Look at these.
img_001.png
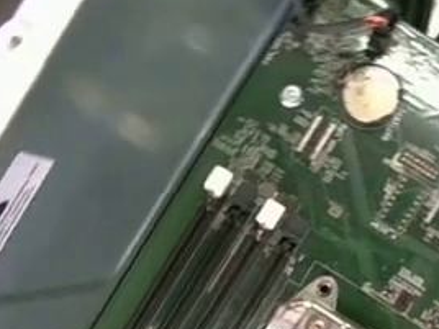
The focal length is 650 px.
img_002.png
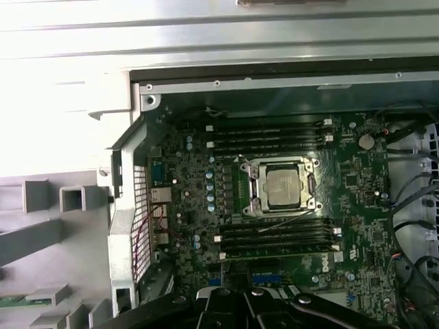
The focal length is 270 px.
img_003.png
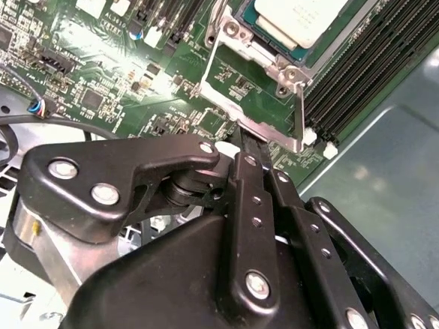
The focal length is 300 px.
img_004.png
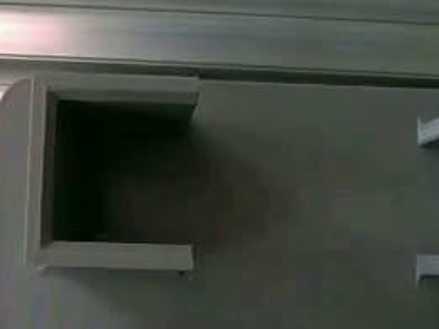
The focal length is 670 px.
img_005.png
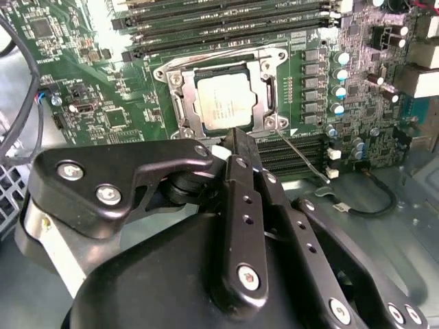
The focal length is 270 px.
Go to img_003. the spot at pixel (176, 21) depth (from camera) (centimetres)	17
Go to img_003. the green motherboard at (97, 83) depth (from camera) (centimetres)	19
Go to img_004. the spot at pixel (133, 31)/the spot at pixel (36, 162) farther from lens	spot at pixel (133, 31)
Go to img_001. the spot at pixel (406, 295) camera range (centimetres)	22
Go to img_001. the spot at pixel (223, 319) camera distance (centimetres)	23
